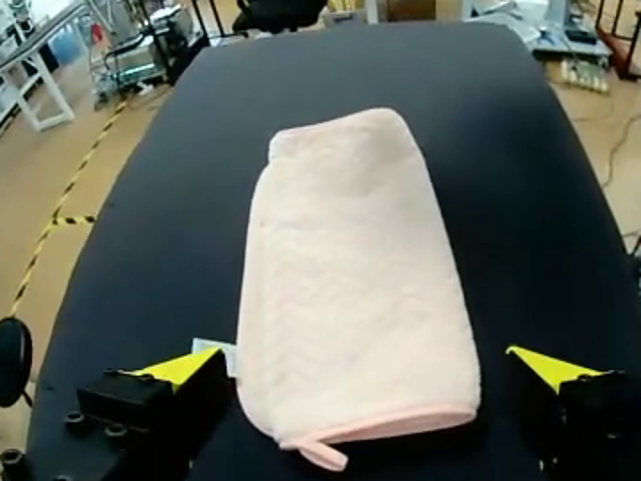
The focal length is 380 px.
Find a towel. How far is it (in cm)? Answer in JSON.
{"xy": [354, 329], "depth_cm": 29.6}
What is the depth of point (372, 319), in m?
0.301
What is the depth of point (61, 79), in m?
2.649
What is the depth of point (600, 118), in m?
1.471
